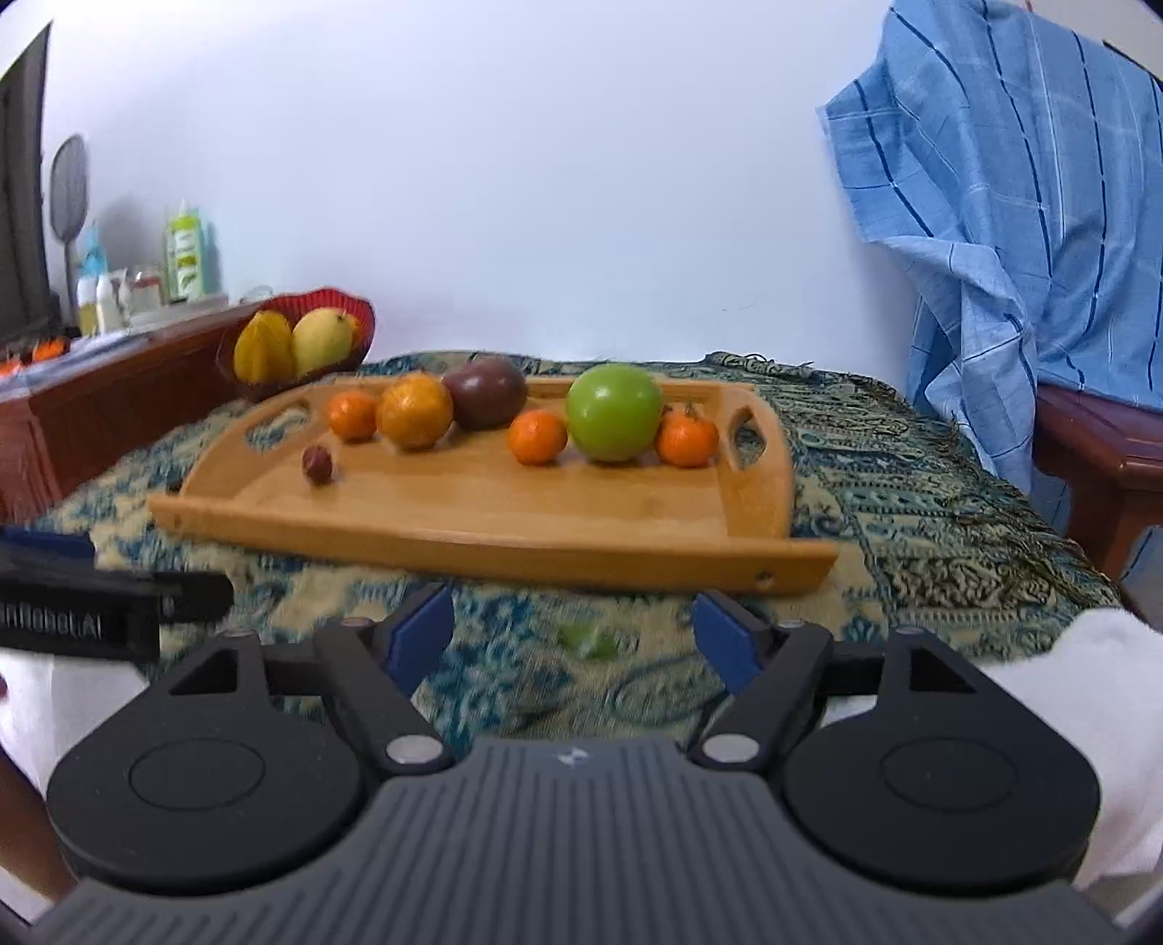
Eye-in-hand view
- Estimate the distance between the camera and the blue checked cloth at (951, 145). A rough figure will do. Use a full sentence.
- The blue checked cloth at (951, 145) lies at roughly 18 inches from the camera.
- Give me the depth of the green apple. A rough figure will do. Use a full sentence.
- The distance from the camera to the green apple is 12 inches.
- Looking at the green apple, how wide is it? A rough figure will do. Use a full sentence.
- The real width of the green apple is roughly 2 inches.
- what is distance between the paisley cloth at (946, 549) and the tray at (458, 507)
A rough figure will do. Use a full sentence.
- The Euclidean distance from the paisley cloth at (946, 549) to the tray at (458, 507) measures 11 inches.
